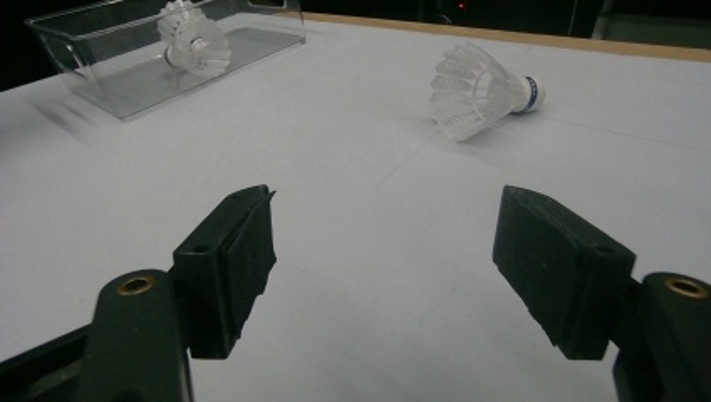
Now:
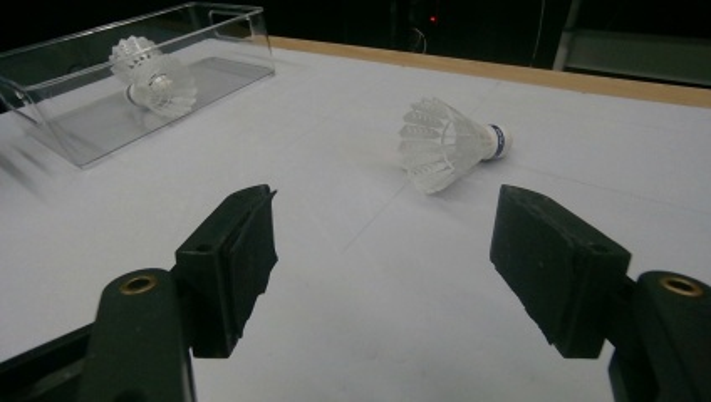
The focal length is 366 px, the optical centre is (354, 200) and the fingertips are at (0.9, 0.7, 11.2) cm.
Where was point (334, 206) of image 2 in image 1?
[364, 152]
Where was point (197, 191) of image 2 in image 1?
[231, 140]
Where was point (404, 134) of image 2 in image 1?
[436, 86]
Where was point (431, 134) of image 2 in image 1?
[463, 86]
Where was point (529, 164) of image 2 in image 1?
[561, 117]
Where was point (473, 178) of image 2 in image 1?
[504, 128]
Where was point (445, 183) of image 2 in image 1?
[475, 131]
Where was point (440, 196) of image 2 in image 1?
[470, 144]
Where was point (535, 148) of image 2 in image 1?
[569, 103]
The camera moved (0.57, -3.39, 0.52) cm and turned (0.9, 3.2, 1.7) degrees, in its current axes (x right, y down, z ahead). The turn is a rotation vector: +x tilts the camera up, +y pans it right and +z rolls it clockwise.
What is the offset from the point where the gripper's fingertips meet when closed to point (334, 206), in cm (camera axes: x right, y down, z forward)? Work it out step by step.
Match in image 1: (364, 152)
Lens distortion: small
Without the rotation = (364, 152) rotated by (-0.9, -3.2, -1.7) degrees = (342, 158)
Shift in y = 158 − 206 = -48 px
Pixels from centre = 158 − 200 = -42 px
Depth = (focal length × move down − pixels from centre × move ahead) ÷ shift = (366 × (-3.39) − (-42) × 0.52) ÷ (-48) = (-1240.74 − (-21.84)) ÷ (-48) = -1218.9 ÷ (-48) = 25.4 cm
Right of the camera = (x − centre x) × depth ÷ focal length = (334 − 354) × 25.4 ÷ 366 = -1.4 cm
Down from the camera = (y − centre y) × depth ÷ focal length = (206 − 200) × 25.4 ÷ 366 = 0.4 cm
From the fingertips = (right, down, depth) − fingertips = (-1.4, 0.4, 25.4) − (0.9, 0.7, 11.2) = (-2.3, -0.3, 14.2) cm
Between the fingers? no
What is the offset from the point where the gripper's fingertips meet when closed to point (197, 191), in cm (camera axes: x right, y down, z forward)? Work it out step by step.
Match in image 1: (231, 140)
Lens distortion: small
Without the rotation = (231, 140) rotated by (-0.9, -3.2, -1.7) degrees = (206, 149)
Shift in y = 149 − 191 = -42 px
Pixels from centre = 149 − 200 = -51 px
Depth = (focal length × move down − pixels from centre × move ahead) ÷ shift = (366 × (-3.39) − (-51) × 0.52) ÷ (-42) = (-1240.74 − (-26.52)) ÷ (-42) = -1214.22 ÷ (-42) = 28.9 cm
Right of the camera = (x − centre x) × depth ÷ focal length = (197 − 354) × 28.9 ÷ 366 = -12.4 cm
Down from the camera = (y − centre y) × depth ÷ focal length = (191 − 200) × 28.9 ÷ 366 = -0.7 cm
From the fingertips = (right, down, depth) − fingertips = (-12.4, -0.7, 28.9) − (0.9, 0.7, 11.2) = (-13.3, -1.4, 17.7) cm
Between the fingers? no
